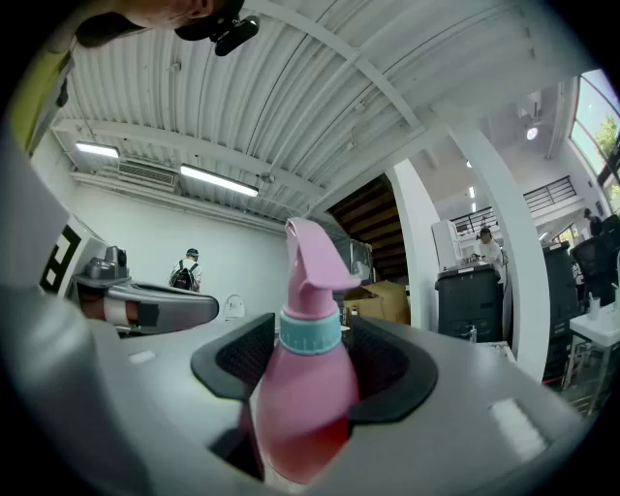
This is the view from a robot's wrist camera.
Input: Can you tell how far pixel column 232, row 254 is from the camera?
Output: Approximately 288 cm
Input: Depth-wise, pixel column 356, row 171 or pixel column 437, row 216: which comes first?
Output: Pixel column 356, row 171
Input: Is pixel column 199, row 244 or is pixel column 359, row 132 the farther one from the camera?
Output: Pixel column 199, row 244
